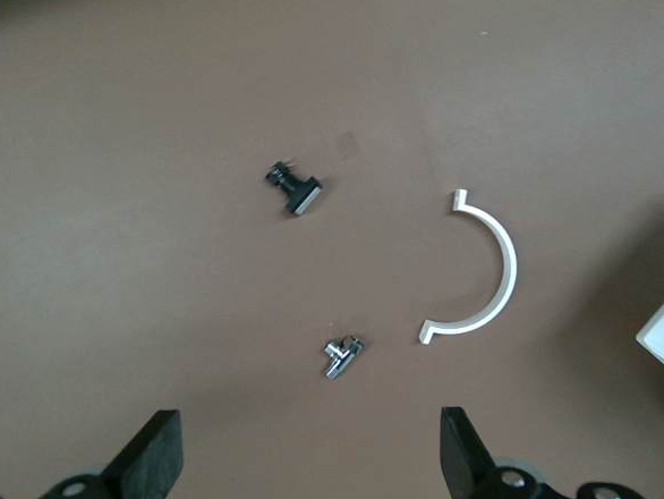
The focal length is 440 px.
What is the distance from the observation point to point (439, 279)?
0.550 meters

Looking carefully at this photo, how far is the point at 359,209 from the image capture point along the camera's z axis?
0.546m

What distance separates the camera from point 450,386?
55.9cm

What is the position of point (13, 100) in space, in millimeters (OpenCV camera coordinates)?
(-392, -183, 544)

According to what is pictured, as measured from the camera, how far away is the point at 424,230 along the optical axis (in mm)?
547

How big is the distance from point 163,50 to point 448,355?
0.518 m

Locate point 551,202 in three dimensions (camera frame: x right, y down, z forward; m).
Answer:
(0.274, -0.059, 0.541)

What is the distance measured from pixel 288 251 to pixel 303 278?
3.9 cm

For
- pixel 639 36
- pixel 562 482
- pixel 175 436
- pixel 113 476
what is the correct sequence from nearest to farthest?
pixel 113 476
pixel 175 436
pixel 639 36
pixel 562 482

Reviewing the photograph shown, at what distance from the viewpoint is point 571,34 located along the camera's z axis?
0.527m

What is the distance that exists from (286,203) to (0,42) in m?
0.396

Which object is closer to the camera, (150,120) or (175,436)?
(175,436)

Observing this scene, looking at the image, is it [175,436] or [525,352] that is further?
[525,352]

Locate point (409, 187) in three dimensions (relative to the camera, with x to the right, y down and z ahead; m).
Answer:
(0.096, -0.077, 0.543)

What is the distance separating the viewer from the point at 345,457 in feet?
1.862

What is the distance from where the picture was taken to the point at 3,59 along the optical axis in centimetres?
54.1

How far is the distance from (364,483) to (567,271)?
14.91 inches

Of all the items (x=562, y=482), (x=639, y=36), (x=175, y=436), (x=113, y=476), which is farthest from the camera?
(x=562, y=482)

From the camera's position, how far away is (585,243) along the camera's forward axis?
544mm

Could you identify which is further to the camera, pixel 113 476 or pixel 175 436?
pixel 175 436

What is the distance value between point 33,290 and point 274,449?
1.209 feet

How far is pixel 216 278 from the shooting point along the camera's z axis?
555 millimetres

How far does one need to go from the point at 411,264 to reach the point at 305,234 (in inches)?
5.46
